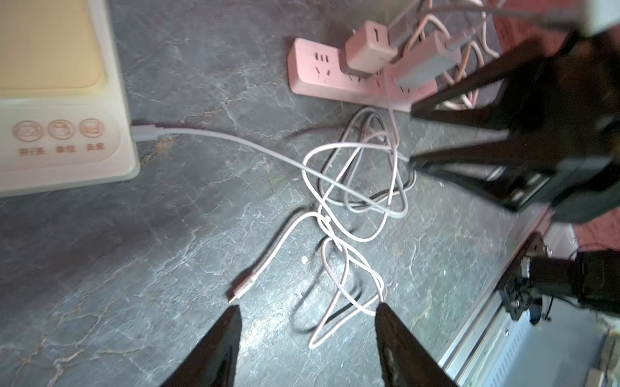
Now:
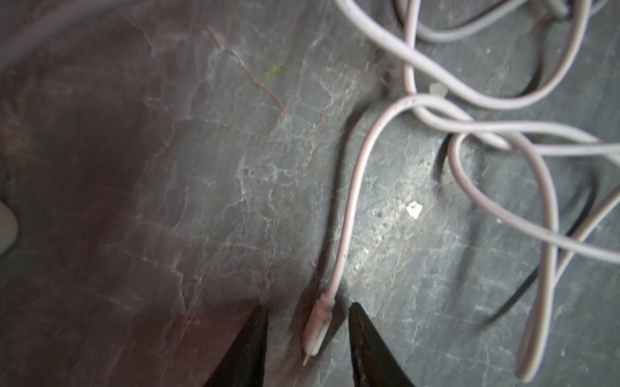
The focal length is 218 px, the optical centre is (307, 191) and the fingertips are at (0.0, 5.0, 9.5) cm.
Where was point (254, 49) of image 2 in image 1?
[274, 169]
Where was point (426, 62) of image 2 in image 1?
[327, 207]
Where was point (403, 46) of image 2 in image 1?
[321, 199]
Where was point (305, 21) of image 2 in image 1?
[294, 171]
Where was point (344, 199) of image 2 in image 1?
[279, 238]
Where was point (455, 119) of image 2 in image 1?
[329, 231]
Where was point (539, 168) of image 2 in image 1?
[346, 265]
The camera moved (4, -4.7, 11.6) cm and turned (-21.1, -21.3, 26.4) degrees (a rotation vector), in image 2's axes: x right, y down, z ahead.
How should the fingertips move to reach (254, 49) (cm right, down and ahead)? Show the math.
Match in image 1: (274, 169)
Lens distortion: small
With the camera's turn undone = (274, 169) rotated by (21.1, 21.3, -26.4) degrees = (328, 83)
Disparity in x = 328 - 254 = 74 px
Pixels from centre = 328 - 307 = 21 px
Depth = (focal length × move right - pixels from centre × move ahead) / disparity = (218 × 4 - 21 × 11.6) / 74 = (872 - 243.6) / 74 = 628.4 / 74 = 8.5 cm
Right of the camera ≈ -2.1 cm
Down from the camera ≈ -5.2 cm
Offset = (right, down, depth) - fingertips = (-2.1, -5.2, 8.5) - (0.0, 5.0, 9.5) = (-2.1, -10.2, -1.0) cm
Is that point where the fingertips would close? no
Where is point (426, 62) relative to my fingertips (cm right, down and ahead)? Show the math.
Match in image 1: (327, 207)
Lens distortion: small, but non-square pixels can throw off triangulation
Depth ≈ 8.4 cm
Right of the camera ≈ 4.6 cm
Down from the camera ≈ -4.7 cm
Offset = (right, down, depth) - fingertips = (4.6, -4.7, 8.4) - (0.0, 5.0, 9.5) = (4.6, -9.7, -1.1) cm
Is that point where the fingertips would close? no
